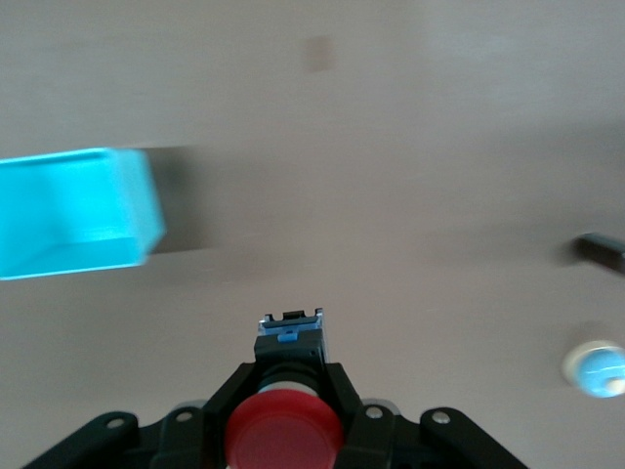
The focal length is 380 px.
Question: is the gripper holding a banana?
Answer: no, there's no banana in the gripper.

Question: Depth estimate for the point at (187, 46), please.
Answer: 0.350 m

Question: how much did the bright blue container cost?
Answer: i can't tell its price from the photo.

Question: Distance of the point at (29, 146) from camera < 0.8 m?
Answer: Yes

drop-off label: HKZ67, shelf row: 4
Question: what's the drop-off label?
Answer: the drop-off label is HKZ67.

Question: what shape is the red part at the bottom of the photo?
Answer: round, like a disc

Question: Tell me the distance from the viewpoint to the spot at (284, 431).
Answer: 0.114 m

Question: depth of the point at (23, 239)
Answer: 0.387 m

